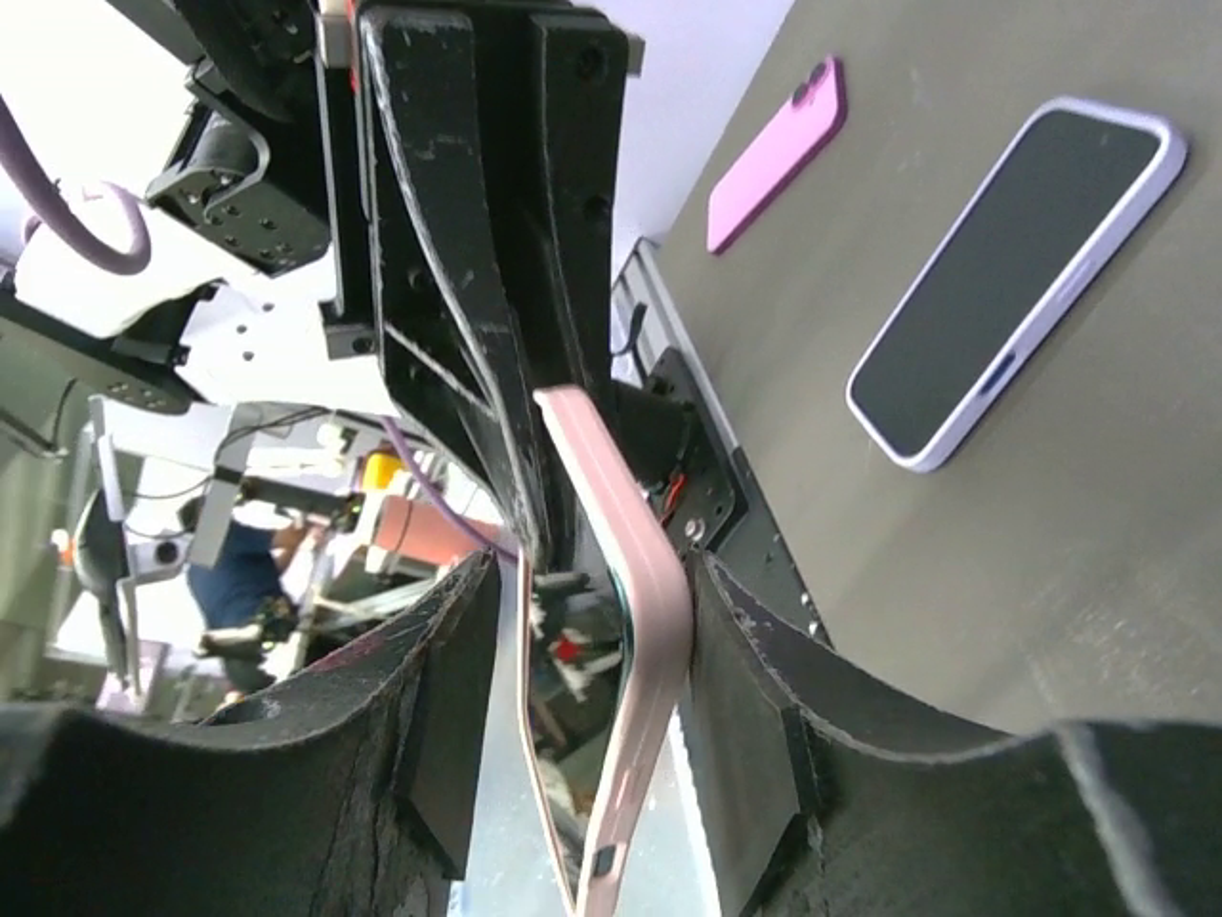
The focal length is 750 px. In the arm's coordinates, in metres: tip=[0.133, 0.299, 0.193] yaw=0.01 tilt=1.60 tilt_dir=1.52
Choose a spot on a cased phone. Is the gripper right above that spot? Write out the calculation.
Cased phone: pixel (642, 562)
Spot straight below the gripper: (1142, 747)
Gap right in the picture ≈ 0.018 m, ignoring height (the point only appears left of the landing spot because of the viewpoint)
Gap up in the picture ≈ -0.010 m, ignoring height (the point only appears above the landing spot because of the viewpoint)
Picture right, in the arm's axes = (cos(yaw), sin(yaw)) = (cos(0.01), sin(0.01)) = (1.000, 0.010)
Picture up, in the arm's axes = (-sin(yaw), cos(yaw)) = (-0.010, 1.000)
Move = gap right × picture right + gap up × picture up = 0.018 × (1.000, 0.010) + (-0.010) × (-0.010, 1.000) = (0.018, -0.010) m
New position = tip + move = (0.133, 0.299) + (0.018, -0.010) = (0.151, 0.289) m
Length of the move = √(0.018² + (-0.010)²) = 0.021 m
Lined up (within 0.02 m)? 0.021 ≥ 0.02, so no
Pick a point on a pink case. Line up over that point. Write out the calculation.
Pink case: pixel (808, 119)
Spot straight below the gripper: (1142, 747)
Gap right in the picture ≈ 0.001 m
Gap up in the picture ≈ 0.419 m
Picture right, in the arm's axes = (cos(yaw), sin(yaw)) = (cos(0.01), sin(0.01)) = (1.000, 0.010)
Picture up, in the arm's axes = (-sin(yaw), cos(yaw)) = (-0.010, 1.000)
Move = gap right × picture right + gap up × picture up = 0.001 × (1.000, 0.010) + 0.419 × (-0.010, 1.000) = (-0.003, 0.419) m
New position = tip + move = (0.133, 0.299) + (-0.003, 0.419) = (0.130, 0.718) m
Length of the move = √((-0.003)² + 0.419²) = 0.419 m
Lined up already (within 0.02 m)? 0.419 ≥ 0.02, so no
